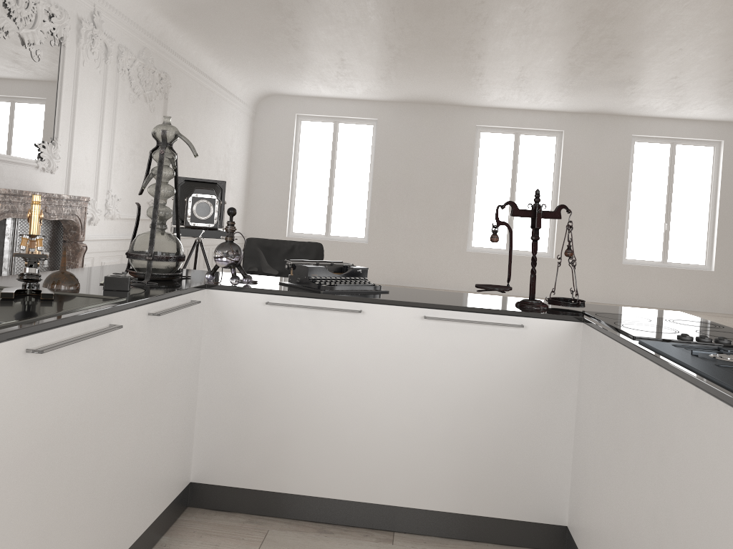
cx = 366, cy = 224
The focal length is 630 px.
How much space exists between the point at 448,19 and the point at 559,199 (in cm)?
618

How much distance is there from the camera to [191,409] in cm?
244

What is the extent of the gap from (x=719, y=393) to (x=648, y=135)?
12.7m

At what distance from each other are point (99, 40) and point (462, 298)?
234 inches

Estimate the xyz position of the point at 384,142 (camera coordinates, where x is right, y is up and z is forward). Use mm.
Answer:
(367, 1706, 13253)

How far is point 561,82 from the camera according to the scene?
10.5 meters

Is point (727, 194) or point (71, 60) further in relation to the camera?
point (727, 194)

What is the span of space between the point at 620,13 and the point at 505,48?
1924 mm

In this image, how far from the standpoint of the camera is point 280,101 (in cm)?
1346

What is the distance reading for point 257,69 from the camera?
11.3 m

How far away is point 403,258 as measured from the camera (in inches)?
519

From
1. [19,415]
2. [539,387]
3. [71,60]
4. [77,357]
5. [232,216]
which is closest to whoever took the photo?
[19,415]

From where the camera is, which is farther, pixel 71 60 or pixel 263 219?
pixel 263 219

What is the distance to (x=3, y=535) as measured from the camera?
134 centimetres

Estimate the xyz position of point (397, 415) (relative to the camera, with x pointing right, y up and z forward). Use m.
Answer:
(0.12, -0.74, 2.43)

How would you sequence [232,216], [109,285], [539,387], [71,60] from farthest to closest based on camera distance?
[71,60] → [232,216] → [539,387] → [109,285]

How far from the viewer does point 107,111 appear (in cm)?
737

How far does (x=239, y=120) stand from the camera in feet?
41.0

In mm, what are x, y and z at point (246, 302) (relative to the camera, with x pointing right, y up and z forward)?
(-470, -307, 2482)

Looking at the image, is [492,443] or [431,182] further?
[431,182]

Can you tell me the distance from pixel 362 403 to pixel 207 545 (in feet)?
2.39

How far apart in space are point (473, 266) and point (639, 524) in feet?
37.8

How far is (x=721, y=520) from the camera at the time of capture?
1.23 m
